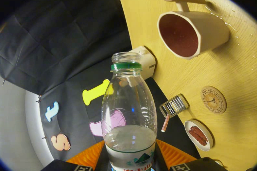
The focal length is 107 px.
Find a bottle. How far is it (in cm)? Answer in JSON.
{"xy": [130, 119], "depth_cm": 9.8}
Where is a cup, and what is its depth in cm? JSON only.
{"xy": [192, 34], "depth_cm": 13.2}
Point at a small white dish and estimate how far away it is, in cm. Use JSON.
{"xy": [198, 135], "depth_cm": 43.5}
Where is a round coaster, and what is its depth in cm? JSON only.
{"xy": [213, 99], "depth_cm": 24.7}
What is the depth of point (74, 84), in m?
0.97
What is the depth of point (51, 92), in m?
1.04
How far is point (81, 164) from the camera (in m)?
0.07
